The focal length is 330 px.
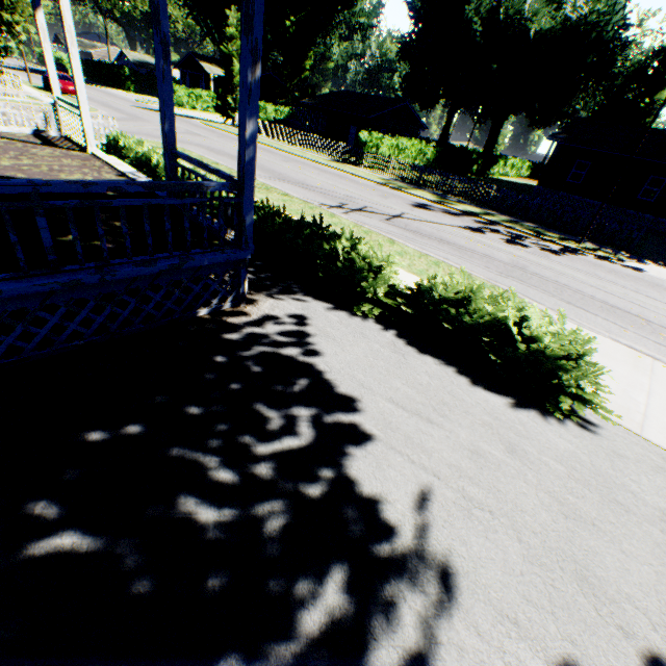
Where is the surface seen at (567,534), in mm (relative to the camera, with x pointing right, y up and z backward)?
(2444, -2098, -3469)

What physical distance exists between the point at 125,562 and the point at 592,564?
167 inches

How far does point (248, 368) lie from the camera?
4672 millimetres

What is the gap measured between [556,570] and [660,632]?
836mm

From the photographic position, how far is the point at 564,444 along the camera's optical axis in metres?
4.56

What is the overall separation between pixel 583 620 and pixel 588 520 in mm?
1122

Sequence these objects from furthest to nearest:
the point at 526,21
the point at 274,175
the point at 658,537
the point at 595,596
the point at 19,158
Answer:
the point at 526,21, the point at 274,175, the point at 19,158, the point at 658,537, the point at 595,596

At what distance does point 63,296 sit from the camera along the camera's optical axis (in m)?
4.02

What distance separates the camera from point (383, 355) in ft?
18.2

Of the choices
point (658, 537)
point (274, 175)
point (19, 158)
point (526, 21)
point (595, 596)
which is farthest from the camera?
point (526, 21)

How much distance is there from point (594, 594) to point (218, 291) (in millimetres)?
6417

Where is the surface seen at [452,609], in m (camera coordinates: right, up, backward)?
(0.98, -2.27, -2.73)

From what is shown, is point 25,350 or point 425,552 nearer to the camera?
point 425,552

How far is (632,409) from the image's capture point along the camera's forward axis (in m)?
5.49

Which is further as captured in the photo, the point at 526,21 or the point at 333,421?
the point at 526,21

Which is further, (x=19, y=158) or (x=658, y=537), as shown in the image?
(x=19, y=158)

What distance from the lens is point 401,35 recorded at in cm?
5638

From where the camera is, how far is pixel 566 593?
299 cm

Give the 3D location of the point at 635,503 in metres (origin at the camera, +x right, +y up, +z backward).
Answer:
(3.59, -2.02, -3.96)

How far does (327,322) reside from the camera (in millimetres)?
6090

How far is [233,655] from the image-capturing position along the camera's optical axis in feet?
7.48

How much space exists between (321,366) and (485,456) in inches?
97.2

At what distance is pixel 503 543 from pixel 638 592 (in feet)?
4.10
